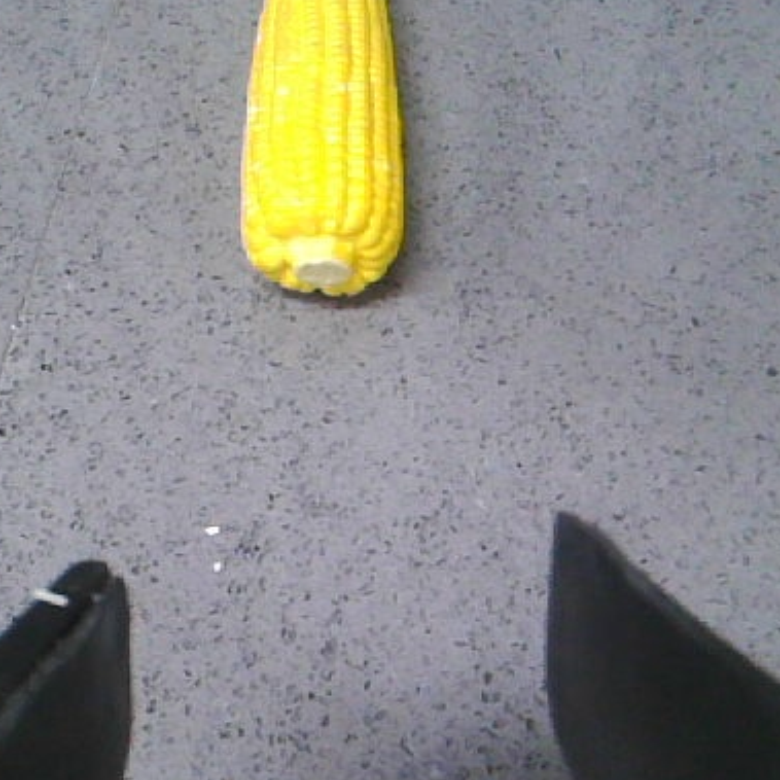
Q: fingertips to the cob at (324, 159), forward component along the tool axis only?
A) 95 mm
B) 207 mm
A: B
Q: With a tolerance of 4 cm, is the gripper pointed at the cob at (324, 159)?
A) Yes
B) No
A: A
